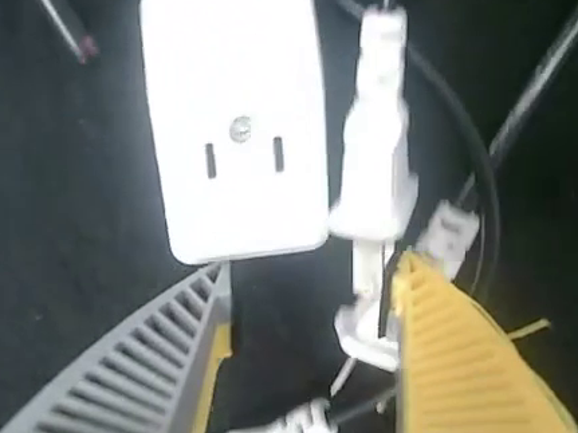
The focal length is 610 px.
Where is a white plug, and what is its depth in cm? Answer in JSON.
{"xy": [229, 32], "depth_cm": 10.1}
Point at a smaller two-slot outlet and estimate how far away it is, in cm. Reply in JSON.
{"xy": [278, 140], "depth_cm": 10.7}
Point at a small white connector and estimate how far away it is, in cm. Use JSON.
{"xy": [447, 240], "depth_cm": 12.8}
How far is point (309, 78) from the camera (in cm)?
10.4
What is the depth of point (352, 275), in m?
0.137
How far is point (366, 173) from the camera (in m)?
0.111
